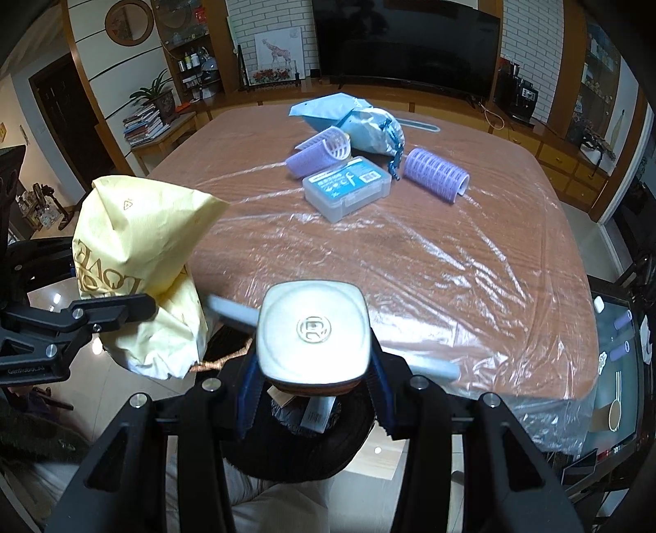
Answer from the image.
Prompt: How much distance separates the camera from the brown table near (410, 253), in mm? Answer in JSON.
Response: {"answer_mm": 214}

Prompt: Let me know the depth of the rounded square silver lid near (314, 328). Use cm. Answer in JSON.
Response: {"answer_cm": 9.7}

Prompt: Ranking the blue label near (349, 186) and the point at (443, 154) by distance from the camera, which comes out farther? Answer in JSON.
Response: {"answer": "point at (443, 154)"}

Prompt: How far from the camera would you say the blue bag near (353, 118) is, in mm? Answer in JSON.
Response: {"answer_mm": 245}

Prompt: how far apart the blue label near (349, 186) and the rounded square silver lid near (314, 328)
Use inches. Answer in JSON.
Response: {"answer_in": 6.8}

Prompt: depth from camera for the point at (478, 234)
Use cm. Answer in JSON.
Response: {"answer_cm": 22.0}

